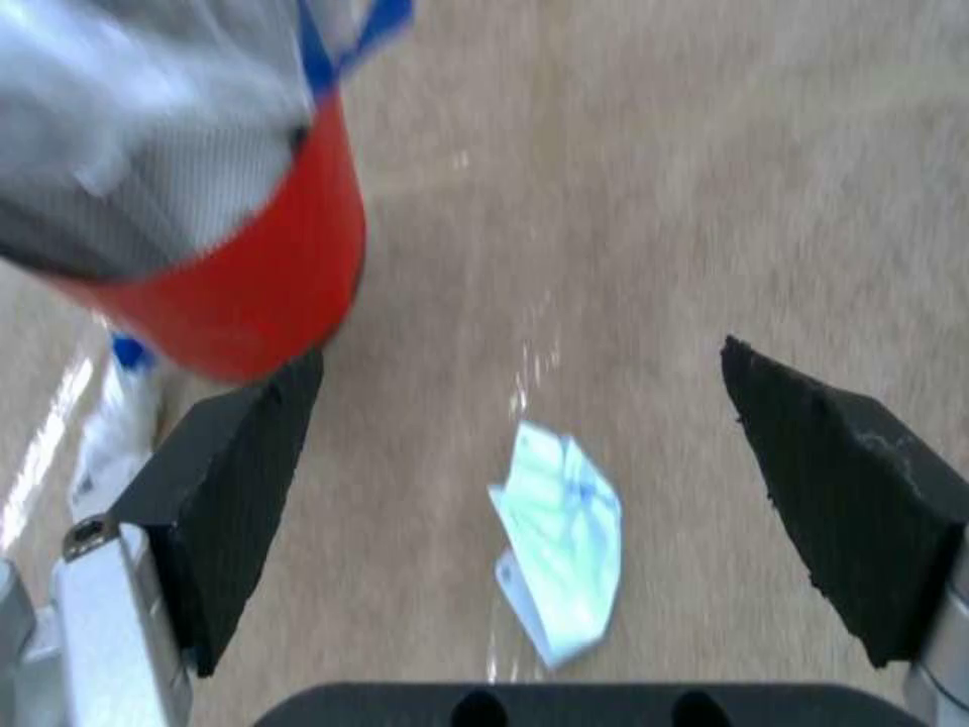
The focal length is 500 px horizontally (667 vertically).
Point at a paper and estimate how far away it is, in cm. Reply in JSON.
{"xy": [559, 545], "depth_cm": 32.5}
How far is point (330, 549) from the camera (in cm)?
40.1
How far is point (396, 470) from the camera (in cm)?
41.2
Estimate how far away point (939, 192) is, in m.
0.374
